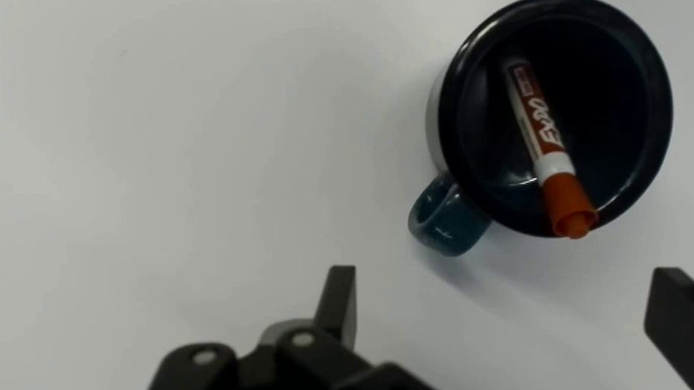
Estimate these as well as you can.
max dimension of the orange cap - 1.2 inches.
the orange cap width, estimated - 0.7 inches.
